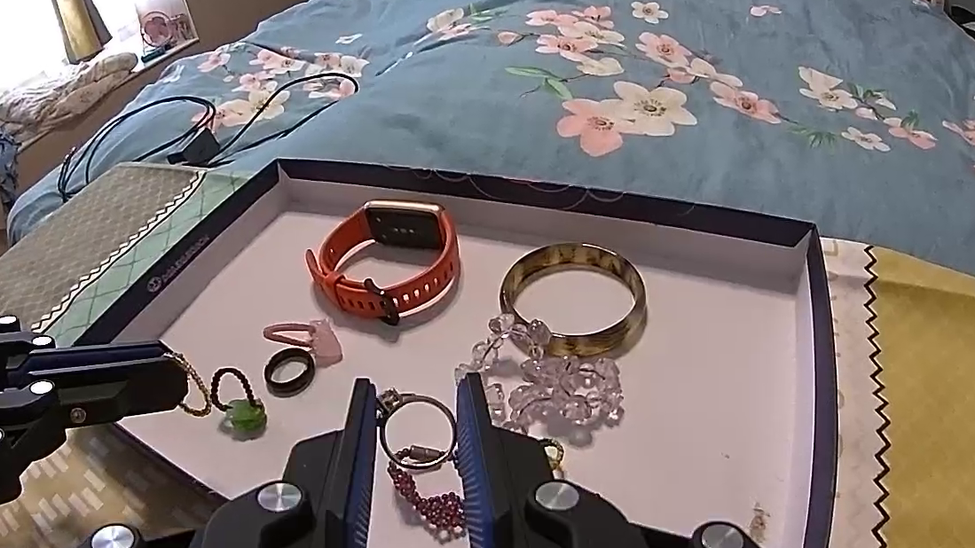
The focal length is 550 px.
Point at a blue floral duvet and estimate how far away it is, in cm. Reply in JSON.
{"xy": [688, 50], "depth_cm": 62.5}
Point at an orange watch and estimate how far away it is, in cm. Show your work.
Position in the image: (388, 222)
Edge pixels: (332, 303), (448, 215)
Span in pixels = sqrt((448 - 332)^2 + (303 - 215)^2) = 146 px
Real span: about 6.7 cm
Distance = focal length * real span / span in pixels = 550 * 6.7 / 146 = 25.2 cm
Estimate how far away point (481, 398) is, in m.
0.112
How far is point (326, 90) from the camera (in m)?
0.813
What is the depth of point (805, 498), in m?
0.125
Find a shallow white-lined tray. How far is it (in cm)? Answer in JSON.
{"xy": [727, 426], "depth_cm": 16.4}
